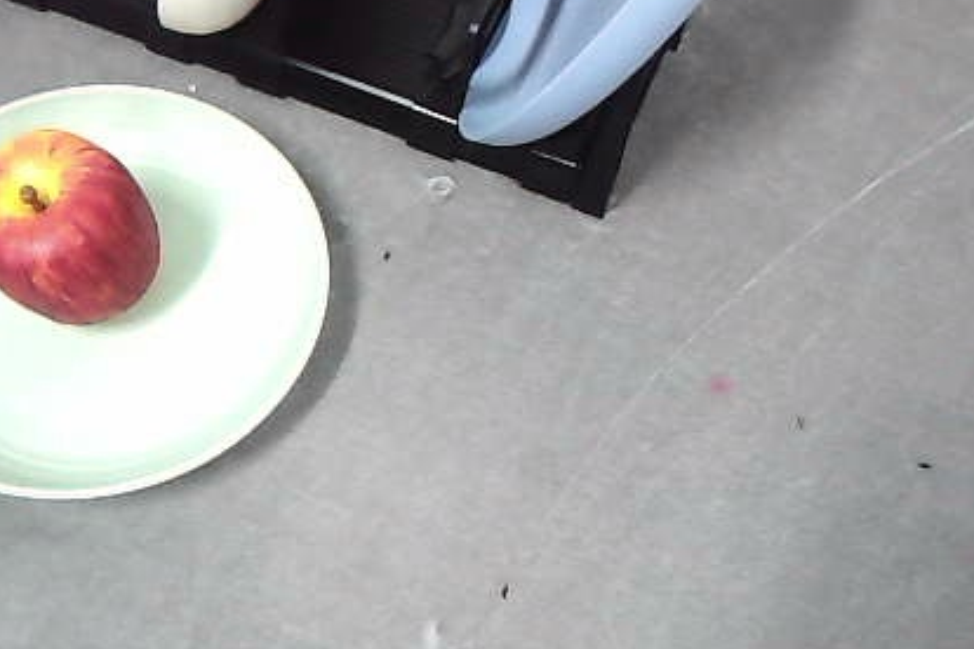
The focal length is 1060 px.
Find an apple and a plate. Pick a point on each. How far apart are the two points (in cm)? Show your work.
Apple: at (59, 222), depth ≈ 40.3 cm
Plate: at (125, 393), depth ≈ 44.8 cm
Offset across the image ≈ 6.2 cm
Depth offset = 44.8 − 40.3 = 4.5 cm
Straight-line distance = √(offset across the image² + depth offset²) = √(6.2² + 4.5²) = 7.7 cm
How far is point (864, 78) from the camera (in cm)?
51.8
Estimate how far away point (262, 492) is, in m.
0.440
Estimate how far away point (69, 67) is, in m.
0.514
